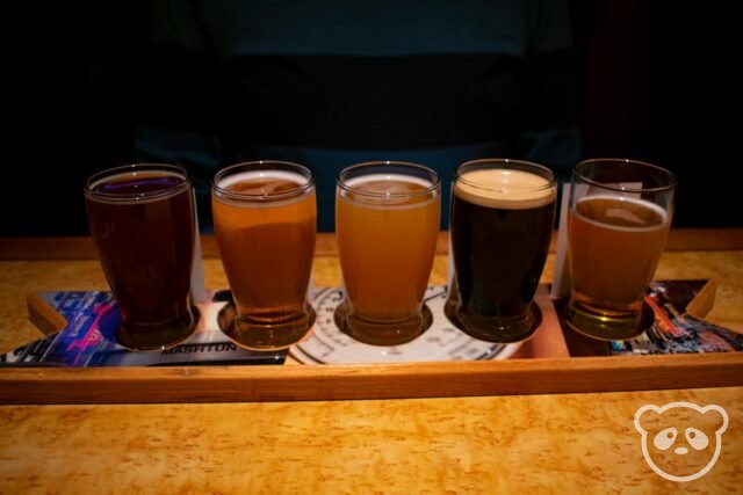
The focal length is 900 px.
length of the beer glass handle-less tumbler @ (266, 249) (millimeters)	107
the dark brown beer @ (146, 252) len (millimeters)	99
the glass rim @ (132, 173) tip-to-tip length (millimeters)	61
